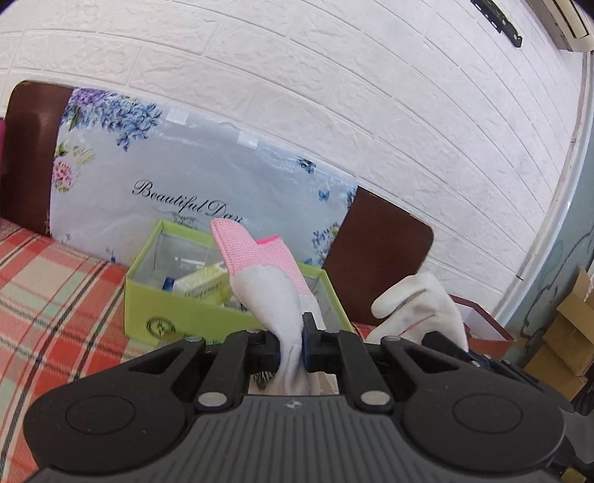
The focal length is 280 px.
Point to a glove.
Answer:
(259, 275)

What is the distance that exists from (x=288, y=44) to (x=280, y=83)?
0.065 meters

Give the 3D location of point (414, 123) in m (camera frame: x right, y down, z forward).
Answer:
(0.212, -0.223, 0.413)

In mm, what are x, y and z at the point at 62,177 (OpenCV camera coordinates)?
(-356, -116, 304)

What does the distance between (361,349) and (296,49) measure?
1.342 ft

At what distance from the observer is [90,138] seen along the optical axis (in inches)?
11.64

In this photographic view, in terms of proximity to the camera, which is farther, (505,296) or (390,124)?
(505,296)

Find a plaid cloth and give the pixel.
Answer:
[55, 296]

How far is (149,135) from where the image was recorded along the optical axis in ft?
1.053

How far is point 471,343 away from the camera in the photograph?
16.34 inches

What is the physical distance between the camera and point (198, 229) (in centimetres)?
39.8

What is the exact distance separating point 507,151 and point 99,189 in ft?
2.698

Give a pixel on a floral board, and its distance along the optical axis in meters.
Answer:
(208,174), 0.366 meters

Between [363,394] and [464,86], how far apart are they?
0.582 metres

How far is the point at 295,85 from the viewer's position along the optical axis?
35.5 centimetres

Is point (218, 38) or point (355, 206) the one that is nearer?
point (218, 38)

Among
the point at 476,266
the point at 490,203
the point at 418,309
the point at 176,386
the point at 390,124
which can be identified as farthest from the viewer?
the point at 476,266

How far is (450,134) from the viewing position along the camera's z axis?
43.2 cm

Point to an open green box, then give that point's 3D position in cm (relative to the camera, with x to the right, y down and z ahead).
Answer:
(179, 307), at (-11.8, 5.8, 26.6)

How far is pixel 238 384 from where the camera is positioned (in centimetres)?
6.8

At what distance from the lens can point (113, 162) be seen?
322 mm
